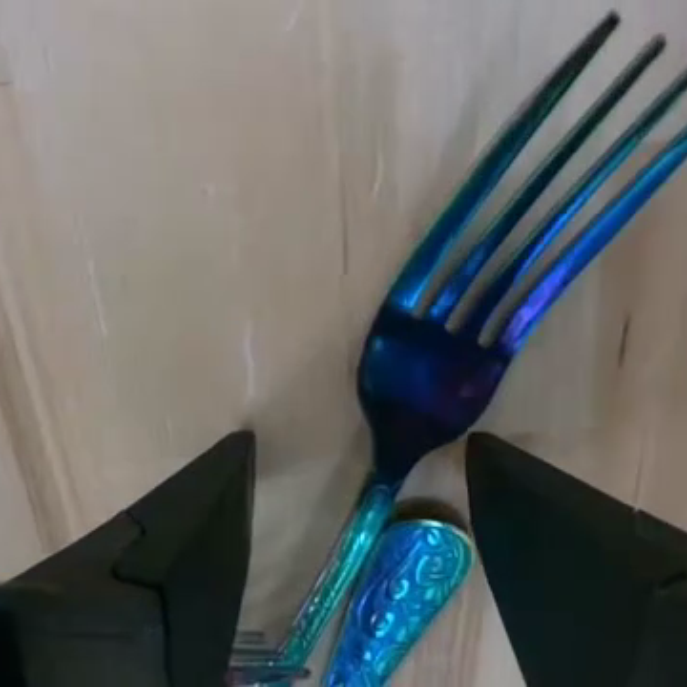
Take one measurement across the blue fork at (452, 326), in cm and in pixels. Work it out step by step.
True size ≈ 2.3 cm
Edge pixels: (395, 282), (506, 367)
Apparent size = √((506 − 395)² + (367 − 282)²) = 140 px
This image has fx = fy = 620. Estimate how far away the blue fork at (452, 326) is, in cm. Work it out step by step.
Depth = focal length × true size / apparent size = 620 × 2.3 / 140 = 10.2 cm
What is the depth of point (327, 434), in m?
0.106
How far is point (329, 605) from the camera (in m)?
0.114
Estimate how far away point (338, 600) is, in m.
0.115
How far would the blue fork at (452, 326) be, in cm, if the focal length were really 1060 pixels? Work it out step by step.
Depth = focal length × true size / apparent size = 1060 × 2.3 / 140 = 17.4 cm
